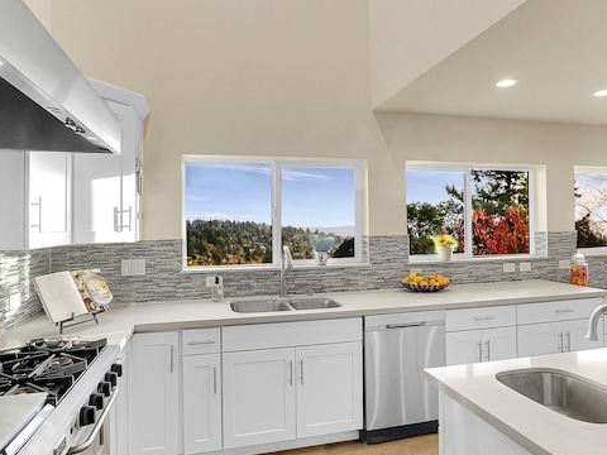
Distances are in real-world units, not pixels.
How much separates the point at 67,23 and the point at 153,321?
2.12 meters

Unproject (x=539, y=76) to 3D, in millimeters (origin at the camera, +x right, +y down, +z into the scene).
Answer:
(1443, -924, 2574)

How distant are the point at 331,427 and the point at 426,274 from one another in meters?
1.45

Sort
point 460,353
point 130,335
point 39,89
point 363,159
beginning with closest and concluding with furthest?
1. point 39,89
2. point 130,335
3. point 460,353
4. point 363,159

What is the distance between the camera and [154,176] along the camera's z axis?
3.15m

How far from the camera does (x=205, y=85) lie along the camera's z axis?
3.24 meters

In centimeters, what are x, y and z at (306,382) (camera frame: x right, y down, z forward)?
(2, 94, 266)

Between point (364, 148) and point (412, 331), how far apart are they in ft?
4.89

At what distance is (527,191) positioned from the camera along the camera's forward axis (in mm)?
3997

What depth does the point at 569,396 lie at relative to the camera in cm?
147

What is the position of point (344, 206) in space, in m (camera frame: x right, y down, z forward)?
(0.34, -0.17, 3.58)

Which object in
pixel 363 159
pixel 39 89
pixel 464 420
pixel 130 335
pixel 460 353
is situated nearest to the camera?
pixel 39 89

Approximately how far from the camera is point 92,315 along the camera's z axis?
99.5 inches

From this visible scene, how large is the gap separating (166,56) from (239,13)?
64 centimetres

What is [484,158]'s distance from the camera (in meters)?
3.73

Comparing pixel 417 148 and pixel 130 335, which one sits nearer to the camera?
pixel 130 335

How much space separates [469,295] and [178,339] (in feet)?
6.60

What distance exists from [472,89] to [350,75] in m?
1.01

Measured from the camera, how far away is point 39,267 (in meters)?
2.81

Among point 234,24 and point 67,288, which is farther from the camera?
point 234,24

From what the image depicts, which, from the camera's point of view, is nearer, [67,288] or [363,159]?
[67,288]

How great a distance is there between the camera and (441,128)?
3628mm

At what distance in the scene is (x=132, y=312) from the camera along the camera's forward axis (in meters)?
2.79
